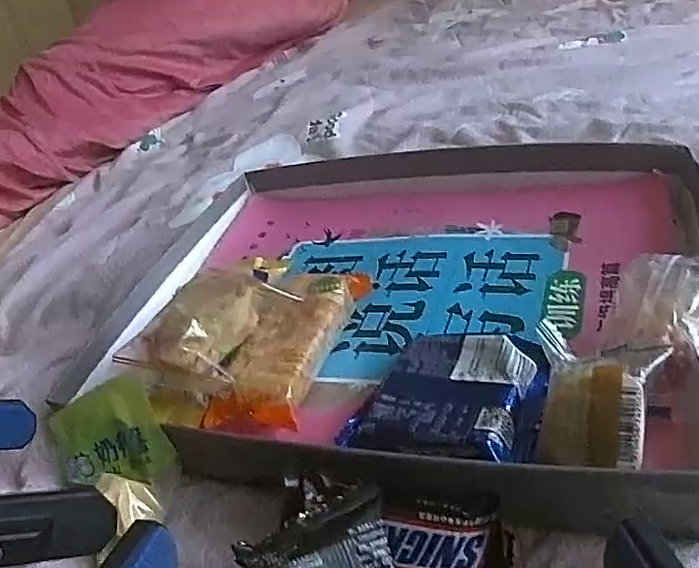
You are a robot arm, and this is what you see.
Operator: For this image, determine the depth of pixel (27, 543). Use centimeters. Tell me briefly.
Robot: Pixel (27, 543) is at a depth of 12.1 cm.
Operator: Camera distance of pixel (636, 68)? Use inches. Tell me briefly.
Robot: Pixel (636, 68) appears at a camera distance of 21.8 in.
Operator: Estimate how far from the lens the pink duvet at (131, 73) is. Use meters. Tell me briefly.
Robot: The pink duvet at (131, 73) has a depth from the camera of 0.779 m.
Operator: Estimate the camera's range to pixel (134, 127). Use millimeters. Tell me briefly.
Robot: From the viewpoint of this photo, pixel (134, 127) is 781 mm away.
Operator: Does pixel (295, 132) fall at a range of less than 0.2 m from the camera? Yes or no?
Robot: no
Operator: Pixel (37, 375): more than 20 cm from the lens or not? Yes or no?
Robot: yes
